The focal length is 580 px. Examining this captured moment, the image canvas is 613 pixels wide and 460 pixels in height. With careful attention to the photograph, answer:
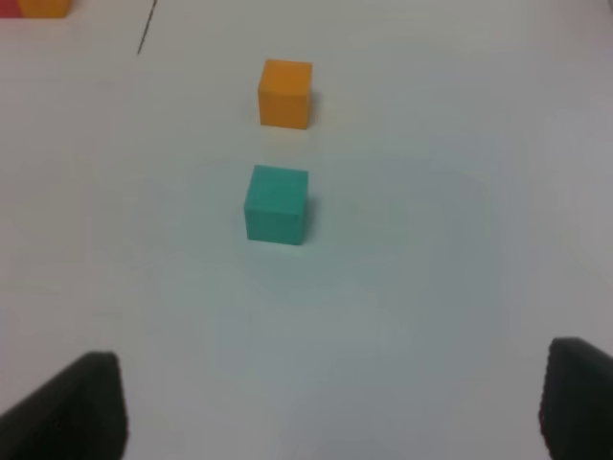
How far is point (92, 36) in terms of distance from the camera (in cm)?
57.5

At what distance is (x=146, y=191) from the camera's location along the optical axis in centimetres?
45.5

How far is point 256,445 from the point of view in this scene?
0.338 metres

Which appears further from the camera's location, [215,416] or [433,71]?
[433,71]

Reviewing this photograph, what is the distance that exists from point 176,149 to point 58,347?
18.8cm

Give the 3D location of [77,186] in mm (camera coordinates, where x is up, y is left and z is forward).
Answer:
(34, 179, 454)

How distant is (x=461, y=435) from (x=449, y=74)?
355mm

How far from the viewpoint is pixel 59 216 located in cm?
43.5

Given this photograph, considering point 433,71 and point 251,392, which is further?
point 433,71

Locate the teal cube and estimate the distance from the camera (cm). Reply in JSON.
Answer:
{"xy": [276, 203], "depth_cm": 40.4}

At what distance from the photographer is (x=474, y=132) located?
0.519 meters

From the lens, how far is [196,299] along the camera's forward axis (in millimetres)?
396

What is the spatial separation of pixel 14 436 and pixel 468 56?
58.5 centimetres

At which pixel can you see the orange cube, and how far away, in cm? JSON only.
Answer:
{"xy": [285, 93], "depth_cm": 48.0}

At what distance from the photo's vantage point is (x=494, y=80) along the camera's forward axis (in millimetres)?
568

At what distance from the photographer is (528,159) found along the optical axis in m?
0.502

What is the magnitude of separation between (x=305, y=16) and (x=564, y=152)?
11.65 inches

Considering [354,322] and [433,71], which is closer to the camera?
[354,322]

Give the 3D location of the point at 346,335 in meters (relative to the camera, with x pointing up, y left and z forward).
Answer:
(-0.069, -0.025, 0.385)
